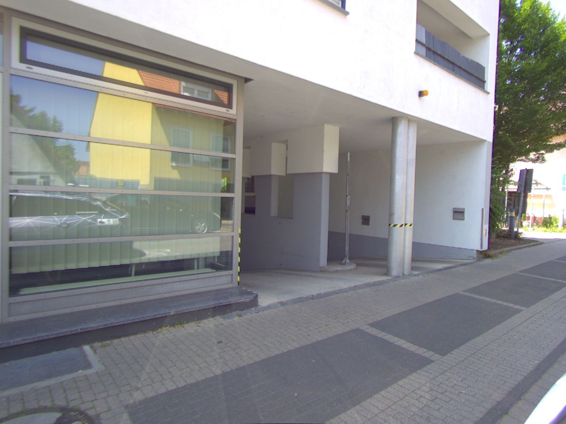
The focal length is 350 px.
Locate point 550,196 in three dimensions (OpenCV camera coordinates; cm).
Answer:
(1530, -83, 1991)

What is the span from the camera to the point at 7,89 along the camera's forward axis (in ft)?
10.8

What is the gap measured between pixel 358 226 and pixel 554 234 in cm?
1060

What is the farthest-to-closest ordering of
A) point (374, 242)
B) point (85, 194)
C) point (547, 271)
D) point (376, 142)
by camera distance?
point (374, 242) > point (376, 142) > point (547, 271) > point (85, 194)

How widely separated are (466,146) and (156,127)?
8.07m

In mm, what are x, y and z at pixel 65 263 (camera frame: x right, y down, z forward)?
(-2376, 545, 3875)

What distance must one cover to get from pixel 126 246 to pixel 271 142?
556 cm

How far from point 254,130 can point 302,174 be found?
1.69m

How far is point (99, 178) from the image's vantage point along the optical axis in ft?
12.8

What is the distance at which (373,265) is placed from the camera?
8377mm

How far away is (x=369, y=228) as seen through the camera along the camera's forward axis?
1164 centimetres

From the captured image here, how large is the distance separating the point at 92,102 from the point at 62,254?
165cm

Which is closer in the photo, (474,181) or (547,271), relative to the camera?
(547,271)

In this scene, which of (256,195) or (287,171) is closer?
(287,171)

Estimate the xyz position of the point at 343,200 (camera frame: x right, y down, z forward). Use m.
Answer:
(2.16, -0.40, 12.51)

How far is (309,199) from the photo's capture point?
8228mm

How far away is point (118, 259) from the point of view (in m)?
4.21

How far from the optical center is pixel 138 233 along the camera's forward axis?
436 cm

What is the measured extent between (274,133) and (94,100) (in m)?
5.45

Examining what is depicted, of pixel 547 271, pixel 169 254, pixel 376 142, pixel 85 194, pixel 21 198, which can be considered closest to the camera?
pixel 21 198

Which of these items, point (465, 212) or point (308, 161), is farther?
point (465, 212)

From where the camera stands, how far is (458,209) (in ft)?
30.8

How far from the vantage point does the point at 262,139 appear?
9469 millimetres
